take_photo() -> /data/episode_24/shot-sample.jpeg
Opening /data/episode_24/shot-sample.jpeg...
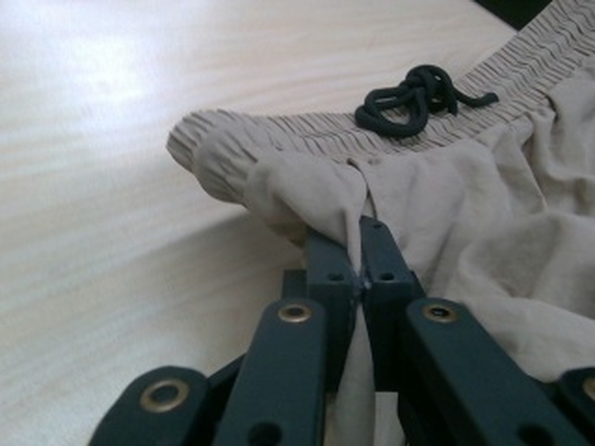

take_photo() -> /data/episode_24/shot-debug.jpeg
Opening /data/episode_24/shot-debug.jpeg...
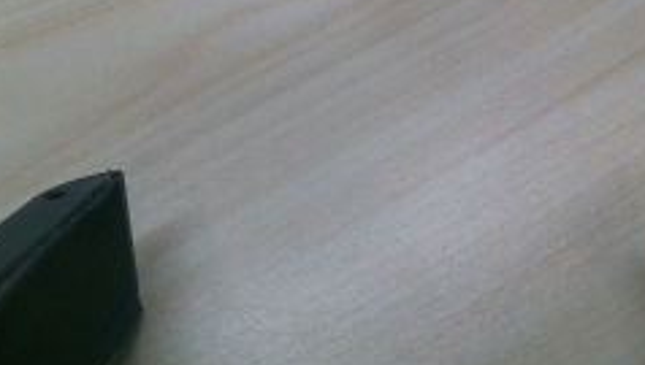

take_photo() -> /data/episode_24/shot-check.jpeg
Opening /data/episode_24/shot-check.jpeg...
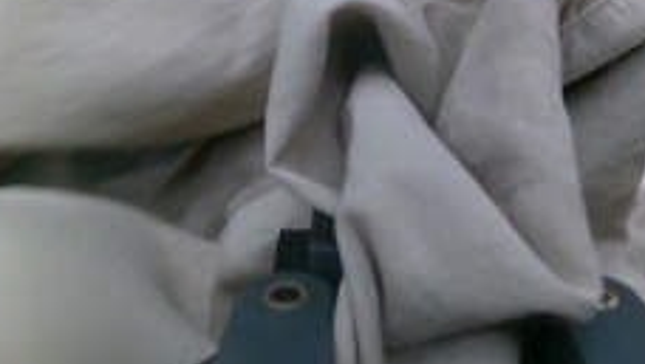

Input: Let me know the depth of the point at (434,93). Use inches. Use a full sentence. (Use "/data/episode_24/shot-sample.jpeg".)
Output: The camera sees the point at (434,93) at a depth of 9.2 inches.
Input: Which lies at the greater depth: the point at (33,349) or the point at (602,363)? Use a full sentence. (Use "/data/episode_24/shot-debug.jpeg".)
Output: Looking at the point at (33,349) and the point at (602,363), the one further back is the point at (602,363).
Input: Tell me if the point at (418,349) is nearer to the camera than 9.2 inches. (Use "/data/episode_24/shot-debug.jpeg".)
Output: Yes
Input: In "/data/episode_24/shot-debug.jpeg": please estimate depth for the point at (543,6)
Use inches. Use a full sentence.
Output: From the look of it, the point at (543,6) is 5.1 inches from the camera.
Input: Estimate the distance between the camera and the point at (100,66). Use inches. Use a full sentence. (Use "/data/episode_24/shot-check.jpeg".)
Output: The distance from the camera to the point at (100,66) is 7.5 inches.
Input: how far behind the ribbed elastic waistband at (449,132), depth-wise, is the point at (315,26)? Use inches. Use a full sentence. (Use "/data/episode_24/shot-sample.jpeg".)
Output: Measured from the camera, the point at (315,26) sits behind the ribbed elastic waistband at (449,132) by 5.1 inches.
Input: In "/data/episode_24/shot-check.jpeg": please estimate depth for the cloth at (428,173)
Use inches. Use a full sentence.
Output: From where the picture was taken, the cloth at (428,173) is about 3.1 inches away.
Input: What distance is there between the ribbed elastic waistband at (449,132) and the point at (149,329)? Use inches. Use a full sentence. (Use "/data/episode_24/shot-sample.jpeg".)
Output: The ribbed elastic waistband at (449,132) and the point at (149,329) sit about 7.2 inches from each other.
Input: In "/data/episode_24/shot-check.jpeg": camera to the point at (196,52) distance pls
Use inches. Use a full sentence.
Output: The estimated depth of the point at (196,52) from the camera is 7.5 inches.
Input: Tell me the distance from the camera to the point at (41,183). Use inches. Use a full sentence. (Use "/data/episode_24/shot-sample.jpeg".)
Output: From the lens, the point at (41,183) is about 6.8 inches away.
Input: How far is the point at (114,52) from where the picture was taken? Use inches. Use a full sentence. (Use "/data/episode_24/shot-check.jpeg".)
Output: The distance from the camera to the point at (114,52) comes out to 7.6 inches.
